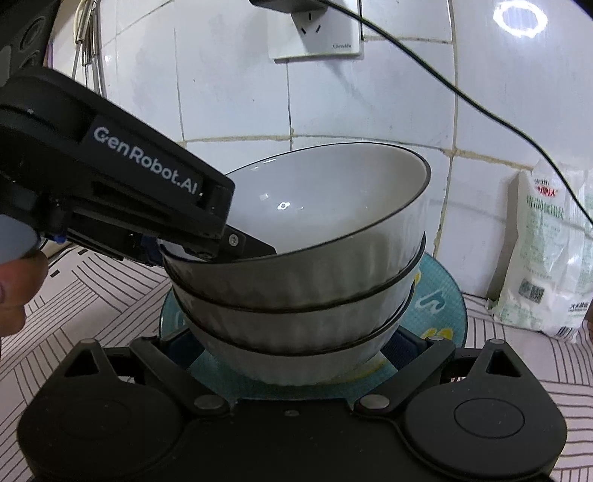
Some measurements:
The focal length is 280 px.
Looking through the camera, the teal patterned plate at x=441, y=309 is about 163 mm away.
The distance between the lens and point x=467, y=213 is 222 mm.
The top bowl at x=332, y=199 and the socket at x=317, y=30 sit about 177 mm from each other.
